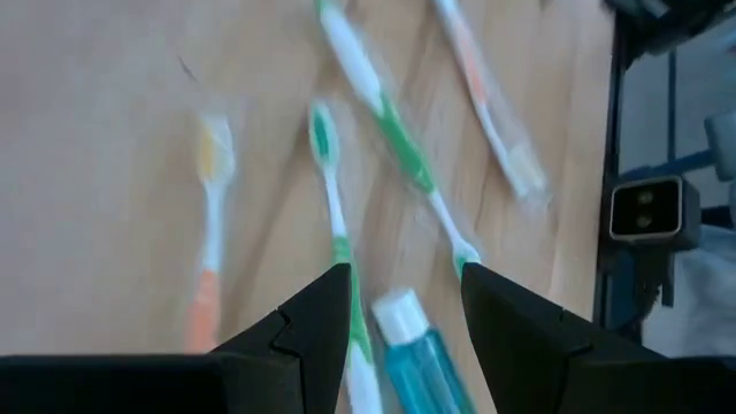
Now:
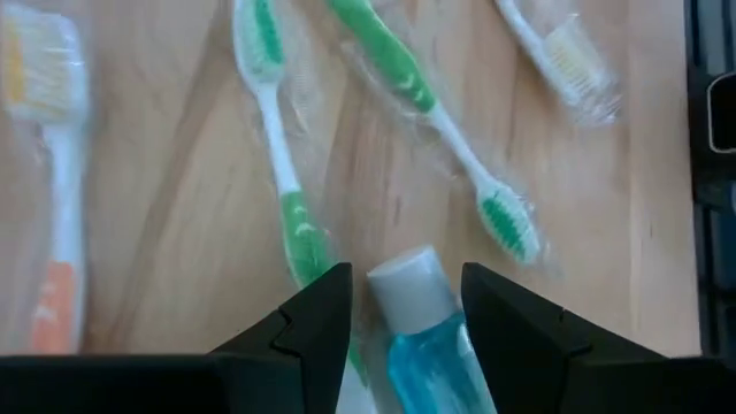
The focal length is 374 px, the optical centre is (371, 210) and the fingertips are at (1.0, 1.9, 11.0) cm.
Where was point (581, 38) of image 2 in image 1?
[532, 151]
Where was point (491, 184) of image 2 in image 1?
[463, 246]
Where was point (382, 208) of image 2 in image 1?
[392, 254]
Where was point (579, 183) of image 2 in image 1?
[520, 250]
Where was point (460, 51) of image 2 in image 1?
[453, 153]
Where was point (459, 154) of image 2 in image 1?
[444, 223]
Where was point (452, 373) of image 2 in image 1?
[424, 373]
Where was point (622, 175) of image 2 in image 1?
[550, 247]
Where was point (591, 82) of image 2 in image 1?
[534, 183]
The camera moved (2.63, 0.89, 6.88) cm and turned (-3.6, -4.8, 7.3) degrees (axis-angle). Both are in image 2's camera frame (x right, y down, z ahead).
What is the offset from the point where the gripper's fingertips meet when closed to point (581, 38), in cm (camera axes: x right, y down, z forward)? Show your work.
Match in image 1: (532, 151)
Lens distortion: small
Corrected for the turn = (532, 151) rotated by (3.6, 4.8, -7.3) degrees = (562, 101)
Parallax in y = 101 - 38 = 63 px
Pixels from centre = 101 - 210 = -109 px
Depth = (focal length · move down - pixels from centre · move ahead) / parallax = (374 · 0.89 - (-109) · 6.88) / 63 = (332.86 - (-749.92)) / 63 = 1082.78 / 63 = 17.2 cm
Right of the camera ≈ 9.9 cm
Down from the camera ≈ -8.0 cm
Offset = (right, down, depth) - fingertips = (9.9, -8.0, 17.2) - (1.0, 1.9, 11.0) = (8.9, -9.9, 6.2) cm
Between the fingers? no
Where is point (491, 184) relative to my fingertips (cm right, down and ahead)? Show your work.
Match in image 1: (463, 246)
Lens distortion: small
Corrected for the turn = (463, 246) rotated by (3.6, 4.8, -7.3) degrees = (499, 209)
Parallax in y = 209 - 184 = 25 px
Pixels from centre = 209 - 210 = -1 px
Depth = (focal length · move down - pixels from centre · move ahead) / parallax = (374 · 0.89 - (-1) · 6.88) / 25 = (332.86 - (-6.88)) / 25 = 339.74 / 25 = 13.6 cm
Right of the camera = (x - centre x) · depth / focal length = (491 - 371) · 13.6 / 374 = 4.4 cm
Down from the camera = (y - centre y) · depth / focal length = (184 - 210) · 13.6 / 374 = -0.9 cm
Offset = (right, down, depth) - fingertips = (4.4, -0.9, 13.6) - (1.0, 1.9, 11.0) = (3.4, -2.8, 2.6) cm
Between the fingers? no
